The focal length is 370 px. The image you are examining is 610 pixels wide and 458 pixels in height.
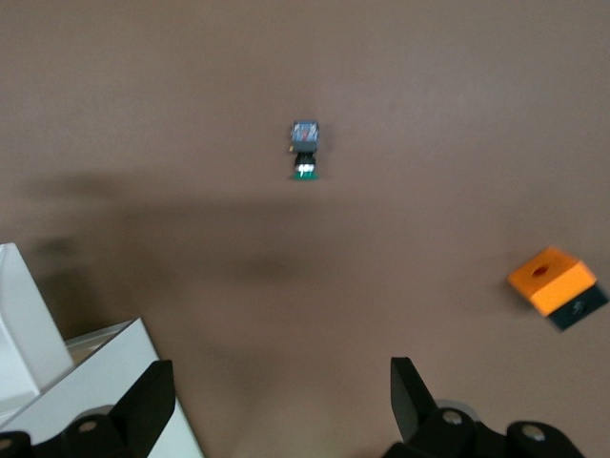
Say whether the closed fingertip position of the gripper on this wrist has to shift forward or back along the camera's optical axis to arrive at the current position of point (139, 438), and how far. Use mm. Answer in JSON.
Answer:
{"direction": "back", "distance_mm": 44}

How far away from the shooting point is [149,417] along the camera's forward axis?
4.96 inches

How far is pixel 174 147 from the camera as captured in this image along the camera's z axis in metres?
0.553

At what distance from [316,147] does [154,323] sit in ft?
1.331

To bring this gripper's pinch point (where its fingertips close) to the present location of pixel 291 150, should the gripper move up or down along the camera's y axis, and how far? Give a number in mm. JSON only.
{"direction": "up", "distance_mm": 175}

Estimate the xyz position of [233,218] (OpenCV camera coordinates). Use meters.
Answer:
(-0.112, -0.018, 0.567)

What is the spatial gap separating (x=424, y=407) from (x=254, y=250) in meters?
0.476

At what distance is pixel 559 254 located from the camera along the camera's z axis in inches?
19.22

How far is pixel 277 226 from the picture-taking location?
22.09 inches

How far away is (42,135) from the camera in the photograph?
0.576m

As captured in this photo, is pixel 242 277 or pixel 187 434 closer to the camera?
pixel 242 277

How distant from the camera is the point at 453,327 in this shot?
1.845 feet

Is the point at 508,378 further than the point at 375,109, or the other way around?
the point at 508,378

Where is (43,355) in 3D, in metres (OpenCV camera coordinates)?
(-0.324, 0.153, 0.449)

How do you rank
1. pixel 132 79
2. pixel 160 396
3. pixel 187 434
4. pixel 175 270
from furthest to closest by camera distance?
pixel 187 434 → pixel 175 270 → pixel 132 79 → pixel 160 396

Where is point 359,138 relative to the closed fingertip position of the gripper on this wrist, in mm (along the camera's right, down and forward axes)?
(84, -188, 353)

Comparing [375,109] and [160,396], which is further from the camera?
[375,109]

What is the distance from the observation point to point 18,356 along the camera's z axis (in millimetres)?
421

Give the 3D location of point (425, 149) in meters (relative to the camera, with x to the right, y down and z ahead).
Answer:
(0.163, -0.112, 0.508)

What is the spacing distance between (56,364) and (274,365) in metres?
0.309

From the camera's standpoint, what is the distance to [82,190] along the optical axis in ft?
1.932

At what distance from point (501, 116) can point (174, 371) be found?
65.2 centimetres

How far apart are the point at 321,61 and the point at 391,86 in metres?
0.100

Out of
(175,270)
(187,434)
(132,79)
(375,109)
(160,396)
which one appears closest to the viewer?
(160,396)

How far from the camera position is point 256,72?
514mm

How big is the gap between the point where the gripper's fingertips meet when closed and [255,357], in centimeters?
48.5

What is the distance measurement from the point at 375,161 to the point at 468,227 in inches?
6.44
